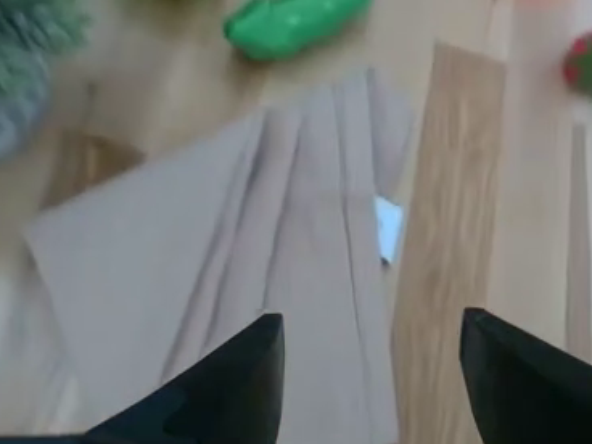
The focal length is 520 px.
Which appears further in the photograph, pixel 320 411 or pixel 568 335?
pixel 568 335

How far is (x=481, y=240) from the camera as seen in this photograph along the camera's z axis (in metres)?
0.265

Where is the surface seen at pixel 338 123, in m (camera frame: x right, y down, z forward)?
(0.021, -0.047, 0.250)

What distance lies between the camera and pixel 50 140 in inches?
9.74

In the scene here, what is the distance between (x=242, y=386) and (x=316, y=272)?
0.508 ft

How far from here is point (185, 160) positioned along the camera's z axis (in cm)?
22.4

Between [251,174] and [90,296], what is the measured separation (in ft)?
0.270

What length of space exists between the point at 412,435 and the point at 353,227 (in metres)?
0.097

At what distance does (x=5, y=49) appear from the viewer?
0.163 m

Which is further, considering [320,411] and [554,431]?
[320,411]

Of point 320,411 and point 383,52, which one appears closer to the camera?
point 320,411

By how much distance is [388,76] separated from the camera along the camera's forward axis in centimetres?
29.0

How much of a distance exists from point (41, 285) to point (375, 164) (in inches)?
6.24

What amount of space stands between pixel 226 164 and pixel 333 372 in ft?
0.324

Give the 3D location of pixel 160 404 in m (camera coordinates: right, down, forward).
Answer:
(-0.017, 0.024, 0.067)

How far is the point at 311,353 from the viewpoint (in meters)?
0.216

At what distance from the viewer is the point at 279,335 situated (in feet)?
0.310

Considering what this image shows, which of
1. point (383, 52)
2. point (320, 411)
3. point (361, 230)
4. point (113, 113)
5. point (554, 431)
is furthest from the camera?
point (383, 52)

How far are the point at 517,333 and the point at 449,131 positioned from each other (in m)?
0.213

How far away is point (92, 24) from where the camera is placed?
273 mm

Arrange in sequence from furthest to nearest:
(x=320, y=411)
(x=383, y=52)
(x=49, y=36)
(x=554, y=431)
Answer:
1. (x=383, y=52)
2. (x=320, y=411)
3. (x=49, y=36)
4. (x=554, y=431)

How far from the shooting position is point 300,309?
0.221 metres

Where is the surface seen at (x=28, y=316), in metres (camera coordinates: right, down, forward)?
(-0.111, 0.039, 0.220)
